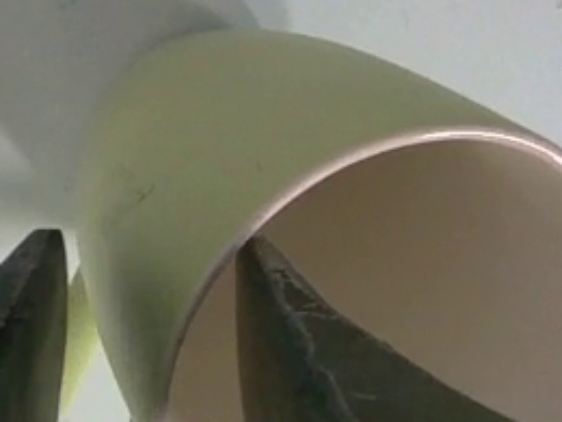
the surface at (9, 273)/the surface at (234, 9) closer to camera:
The surface at (9, 273)
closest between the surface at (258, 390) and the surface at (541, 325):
The surface at (258, 390)
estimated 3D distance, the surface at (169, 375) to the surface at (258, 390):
13 millimetres
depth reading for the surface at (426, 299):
192 millimetres
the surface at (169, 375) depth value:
130 millimetres
